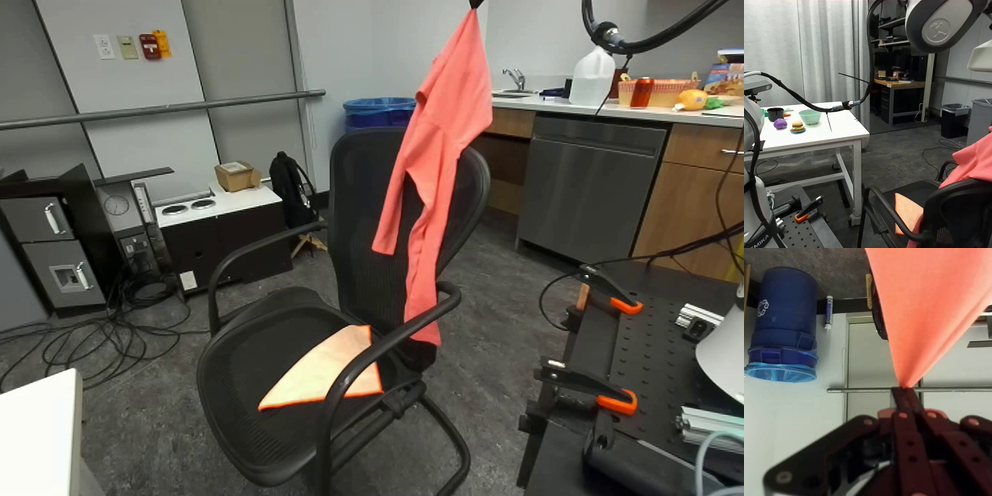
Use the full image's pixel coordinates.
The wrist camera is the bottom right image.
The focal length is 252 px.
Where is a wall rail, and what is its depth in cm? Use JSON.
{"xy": [977, 389], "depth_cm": 218.7}
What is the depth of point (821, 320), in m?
2.808
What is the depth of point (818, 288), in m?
2.606
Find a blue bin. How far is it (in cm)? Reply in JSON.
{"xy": [784, 324], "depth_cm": 214.7}
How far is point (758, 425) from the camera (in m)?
2.323
